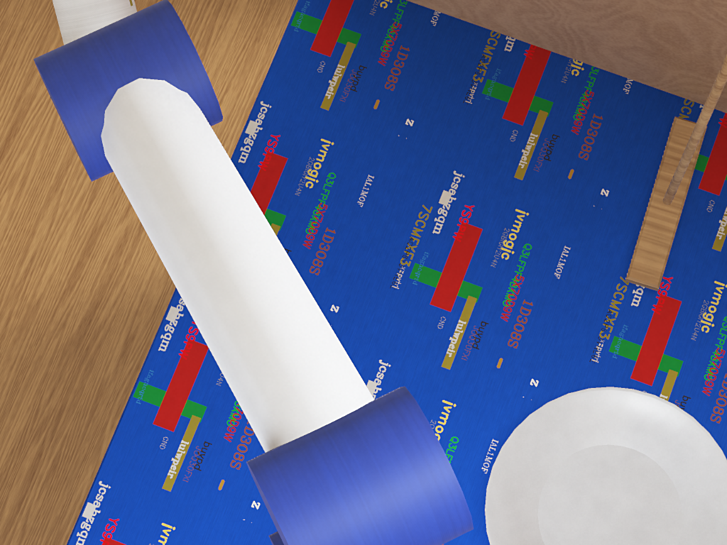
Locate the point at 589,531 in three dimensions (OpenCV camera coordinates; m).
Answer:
(0.193, 0.222, 1.732)

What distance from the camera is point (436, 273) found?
1800 millimetres

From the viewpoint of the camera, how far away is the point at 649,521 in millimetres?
1734

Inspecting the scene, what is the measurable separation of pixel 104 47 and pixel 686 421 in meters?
0.63

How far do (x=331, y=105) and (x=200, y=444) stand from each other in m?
0.33

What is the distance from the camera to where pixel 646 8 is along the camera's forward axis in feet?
5.57

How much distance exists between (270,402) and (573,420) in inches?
22.34

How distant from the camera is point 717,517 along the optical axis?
5.650ft

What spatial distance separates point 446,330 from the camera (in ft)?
5.86

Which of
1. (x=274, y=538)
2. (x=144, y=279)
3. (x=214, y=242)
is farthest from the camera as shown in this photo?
(x=144, y=279)

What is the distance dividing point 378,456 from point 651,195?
701 mm

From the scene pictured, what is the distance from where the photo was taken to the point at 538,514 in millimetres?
1736

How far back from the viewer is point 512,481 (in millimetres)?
1733

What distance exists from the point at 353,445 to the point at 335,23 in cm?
75.9

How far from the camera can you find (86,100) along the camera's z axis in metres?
1.41

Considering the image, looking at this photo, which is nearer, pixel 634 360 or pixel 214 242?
pixel 214 242

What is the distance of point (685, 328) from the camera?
5.855 ft

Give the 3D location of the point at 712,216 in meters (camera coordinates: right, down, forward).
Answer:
(0.312, -0.051, 1.813)

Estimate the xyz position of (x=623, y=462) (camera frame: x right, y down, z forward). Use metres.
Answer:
(0.225, 0.164, 1.748)

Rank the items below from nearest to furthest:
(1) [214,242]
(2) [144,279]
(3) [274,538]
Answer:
(1) [214,242] → (3) [274,538] → (2) [144,279]

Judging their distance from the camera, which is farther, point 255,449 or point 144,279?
point 144,279

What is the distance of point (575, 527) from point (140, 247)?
1162mm

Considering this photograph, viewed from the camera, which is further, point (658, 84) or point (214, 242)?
point (658, 84)
